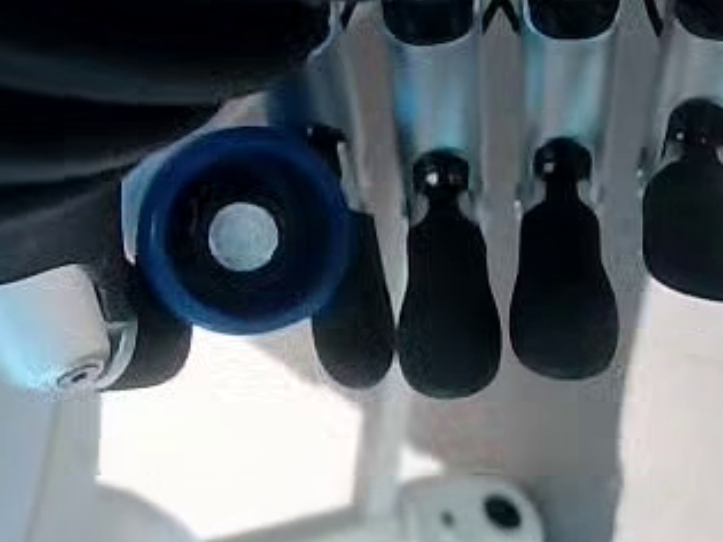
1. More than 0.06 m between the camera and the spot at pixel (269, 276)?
Yes
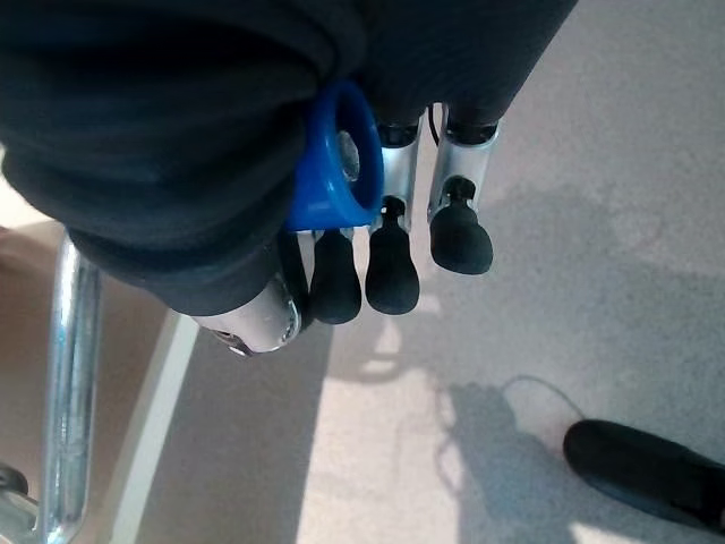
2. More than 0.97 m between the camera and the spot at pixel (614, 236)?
No
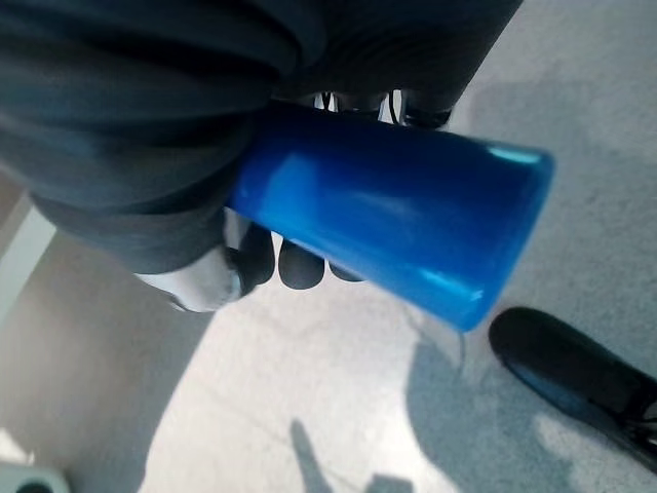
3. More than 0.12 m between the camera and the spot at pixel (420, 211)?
No
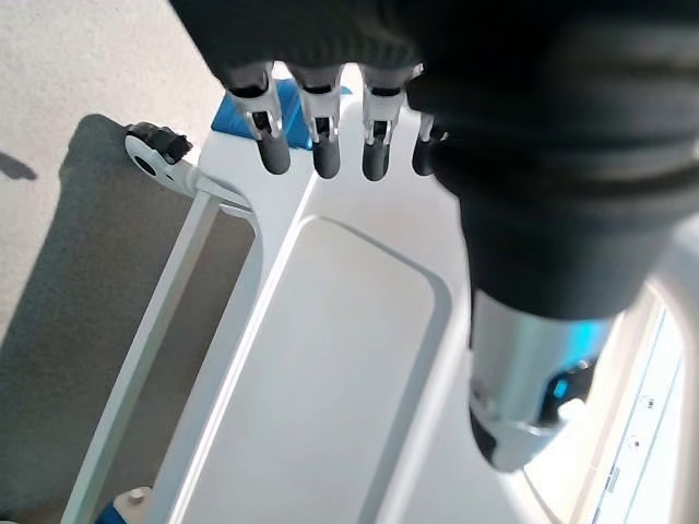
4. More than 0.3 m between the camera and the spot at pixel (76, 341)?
Yes
